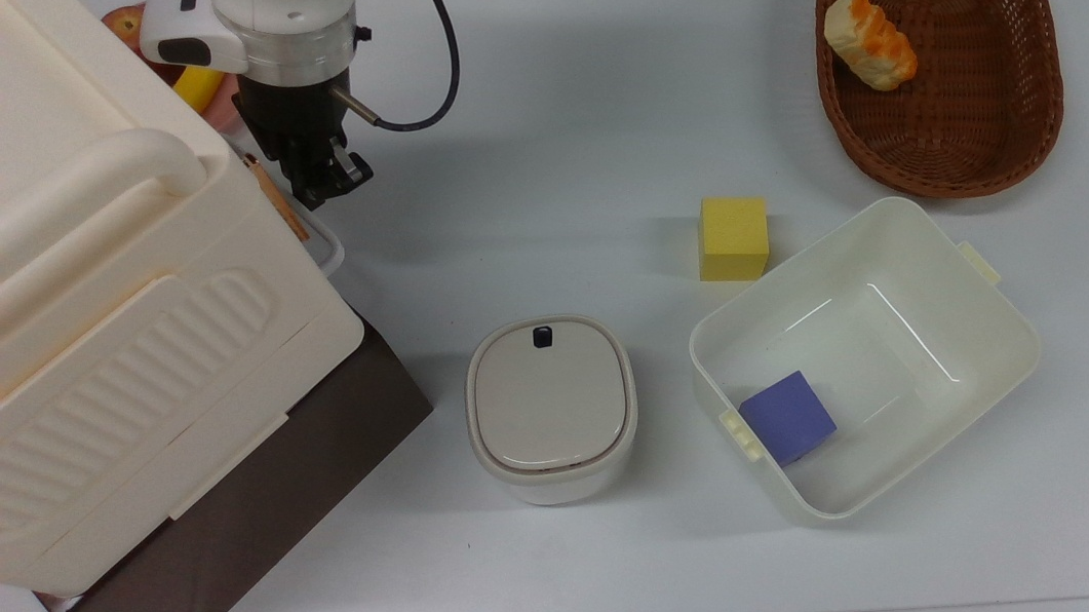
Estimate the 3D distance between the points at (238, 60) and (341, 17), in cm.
7.0
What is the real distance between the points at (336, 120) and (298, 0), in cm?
12.5
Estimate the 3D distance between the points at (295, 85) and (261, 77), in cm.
2.1
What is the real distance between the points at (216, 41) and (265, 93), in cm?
5.2
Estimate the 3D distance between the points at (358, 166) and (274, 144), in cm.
7.0
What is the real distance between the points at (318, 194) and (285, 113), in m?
0.102
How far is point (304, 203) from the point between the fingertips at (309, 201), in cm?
1.8
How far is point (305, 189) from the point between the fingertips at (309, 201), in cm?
3.1
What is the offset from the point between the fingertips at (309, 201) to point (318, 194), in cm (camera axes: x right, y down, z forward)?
2.7, -0.3, -5.3
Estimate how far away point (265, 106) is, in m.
0.623
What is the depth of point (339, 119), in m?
0.662
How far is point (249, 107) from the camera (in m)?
0.634
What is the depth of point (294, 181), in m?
0.735
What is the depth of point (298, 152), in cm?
67.7
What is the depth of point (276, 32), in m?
0.559
